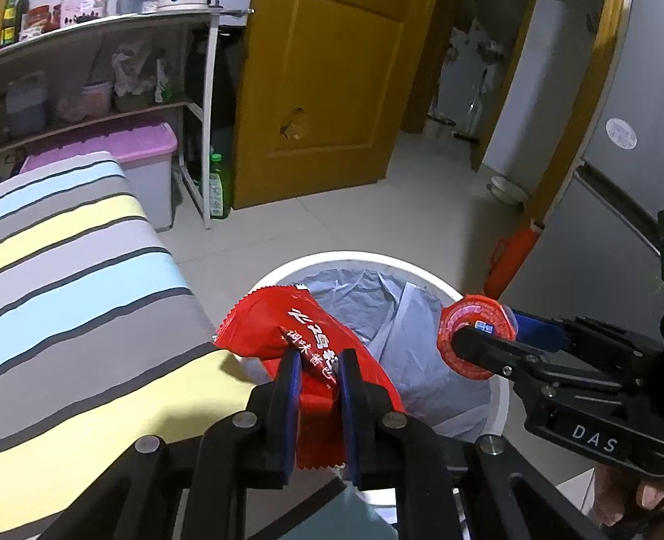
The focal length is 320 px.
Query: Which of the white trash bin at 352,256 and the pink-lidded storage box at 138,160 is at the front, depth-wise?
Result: Going with the white trash bin.
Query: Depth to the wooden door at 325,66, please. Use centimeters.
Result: Its depth is about 97.2 cm.
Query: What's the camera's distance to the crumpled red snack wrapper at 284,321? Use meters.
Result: Approximately 0.124 m.
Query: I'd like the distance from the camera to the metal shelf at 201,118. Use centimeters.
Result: The metal shelf at 201,118 sits about 81.0 cm away.
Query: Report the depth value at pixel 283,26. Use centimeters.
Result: I'd estimate 77.2 cm.
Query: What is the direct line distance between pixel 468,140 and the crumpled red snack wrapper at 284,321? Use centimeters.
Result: The distance is about 354.2 cm.
